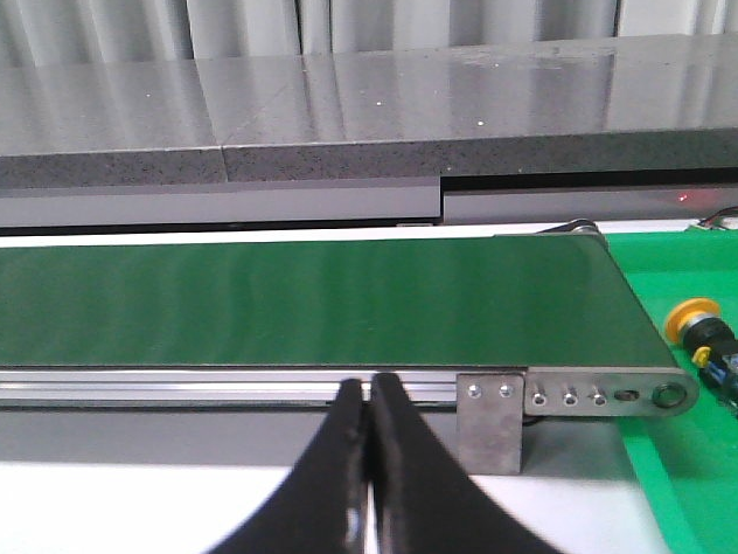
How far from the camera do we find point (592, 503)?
11.98 inches

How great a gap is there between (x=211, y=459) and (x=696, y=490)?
0.265 metres

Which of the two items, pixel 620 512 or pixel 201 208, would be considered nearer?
pixel 620 512

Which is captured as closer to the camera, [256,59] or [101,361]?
[101,361]

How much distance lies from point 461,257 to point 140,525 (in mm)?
249

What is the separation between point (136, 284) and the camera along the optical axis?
0.390 metres

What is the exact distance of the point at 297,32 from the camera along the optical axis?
1.116 metres

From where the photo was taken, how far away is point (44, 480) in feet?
1.109

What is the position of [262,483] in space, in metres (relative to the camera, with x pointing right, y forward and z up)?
(-0.060, 0.328, -0.116)

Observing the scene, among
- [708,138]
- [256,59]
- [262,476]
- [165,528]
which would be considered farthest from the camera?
[256,59]

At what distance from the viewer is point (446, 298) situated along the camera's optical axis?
35.1cm

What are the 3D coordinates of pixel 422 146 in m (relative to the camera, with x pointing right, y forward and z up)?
(0.052, 0.560, 0.127)

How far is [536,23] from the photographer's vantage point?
1061mm

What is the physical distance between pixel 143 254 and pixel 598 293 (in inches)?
12.54

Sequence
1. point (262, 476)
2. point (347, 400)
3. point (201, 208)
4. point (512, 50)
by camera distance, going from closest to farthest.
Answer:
point (347, 400)
point (262, 476)
point (201, 208)
point (512, 50)

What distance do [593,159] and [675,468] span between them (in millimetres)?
322

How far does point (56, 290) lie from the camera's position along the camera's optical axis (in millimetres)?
390

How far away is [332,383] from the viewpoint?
0.304 meters

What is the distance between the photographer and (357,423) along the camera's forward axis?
0.092 meters

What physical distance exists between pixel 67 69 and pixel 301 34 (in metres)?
0.449

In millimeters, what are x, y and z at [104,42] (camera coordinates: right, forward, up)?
(-531, 1149, 470)

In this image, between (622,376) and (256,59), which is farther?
(256,59)

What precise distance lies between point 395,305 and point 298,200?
0.963 feet
